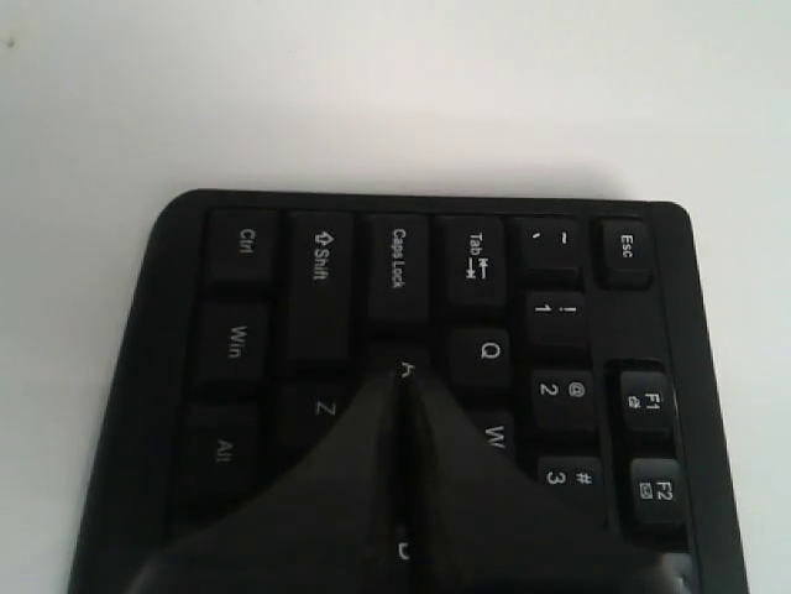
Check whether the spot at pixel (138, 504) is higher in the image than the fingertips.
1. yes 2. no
2.
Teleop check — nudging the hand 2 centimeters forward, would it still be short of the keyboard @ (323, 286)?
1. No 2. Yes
2.
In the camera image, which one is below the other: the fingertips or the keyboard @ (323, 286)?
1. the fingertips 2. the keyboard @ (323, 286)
1.
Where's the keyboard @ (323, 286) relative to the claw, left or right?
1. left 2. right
1.
